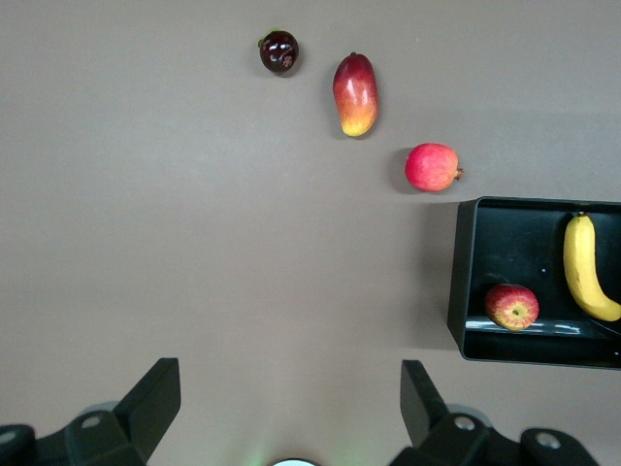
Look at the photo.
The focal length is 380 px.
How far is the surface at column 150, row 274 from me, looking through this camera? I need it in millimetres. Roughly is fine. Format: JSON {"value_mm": 670}
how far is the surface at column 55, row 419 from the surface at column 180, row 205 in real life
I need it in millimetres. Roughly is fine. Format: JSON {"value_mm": 487}
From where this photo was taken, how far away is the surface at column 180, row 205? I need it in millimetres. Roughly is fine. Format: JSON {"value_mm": 653}
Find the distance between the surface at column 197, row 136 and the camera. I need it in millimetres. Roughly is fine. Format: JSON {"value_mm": 638}
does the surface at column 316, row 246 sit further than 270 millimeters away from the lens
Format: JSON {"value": true}
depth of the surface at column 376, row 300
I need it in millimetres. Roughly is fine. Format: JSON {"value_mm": 653}
